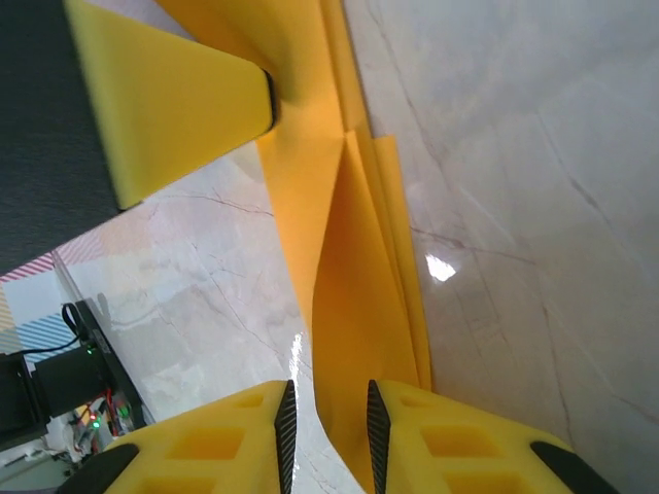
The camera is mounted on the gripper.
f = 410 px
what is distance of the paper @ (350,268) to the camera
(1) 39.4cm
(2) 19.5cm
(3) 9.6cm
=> 3
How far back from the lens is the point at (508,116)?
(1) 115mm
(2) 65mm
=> 2
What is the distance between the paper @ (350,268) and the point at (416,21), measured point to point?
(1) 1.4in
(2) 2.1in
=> 2
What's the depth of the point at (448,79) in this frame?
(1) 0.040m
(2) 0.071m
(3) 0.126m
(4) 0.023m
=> 2
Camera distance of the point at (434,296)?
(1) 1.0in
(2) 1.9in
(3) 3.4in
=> 3
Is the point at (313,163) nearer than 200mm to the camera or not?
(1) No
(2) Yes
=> 2
